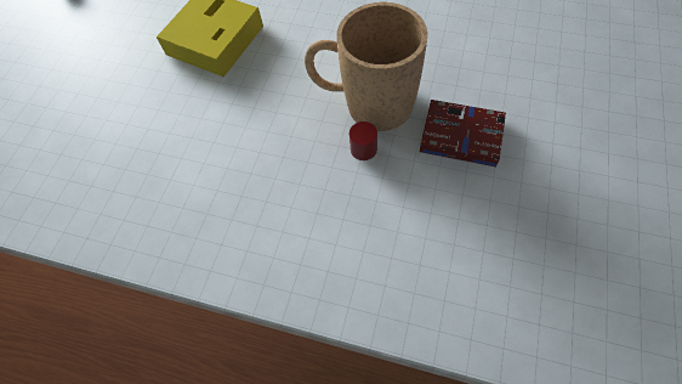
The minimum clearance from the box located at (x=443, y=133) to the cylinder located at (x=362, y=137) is 5cm.
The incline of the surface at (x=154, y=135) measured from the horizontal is 0°.
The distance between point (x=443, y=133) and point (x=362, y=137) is 9cm.
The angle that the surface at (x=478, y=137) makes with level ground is 0°.
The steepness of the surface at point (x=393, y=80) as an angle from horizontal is 89°.
